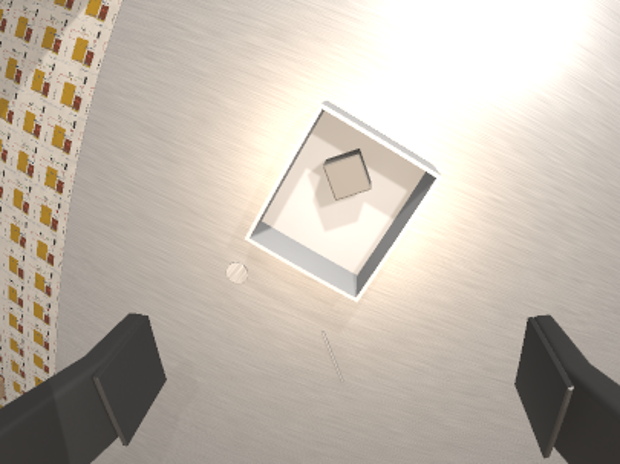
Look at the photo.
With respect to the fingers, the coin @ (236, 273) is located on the left.
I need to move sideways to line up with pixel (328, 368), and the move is 33 mm to the left.
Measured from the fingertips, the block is 264 mm away.
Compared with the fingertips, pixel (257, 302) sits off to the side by 104 mm to the left.
